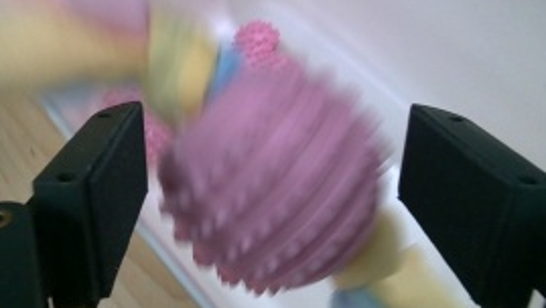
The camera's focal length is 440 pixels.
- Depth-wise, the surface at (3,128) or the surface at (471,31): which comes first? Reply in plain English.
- In the comparison between the surface at (3,128) and the surface at (471,31), the closer to the camera is the surface at (471,31).
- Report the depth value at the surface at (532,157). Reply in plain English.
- The z-distance from the camera to the surface at (532,157) is 0.24 m.
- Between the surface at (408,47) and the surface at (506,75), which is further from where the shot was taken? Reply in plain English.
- Between the surface at (506,75) and the surface at (408,47), the greater distance from the camera belongs to the surface at (408,47).
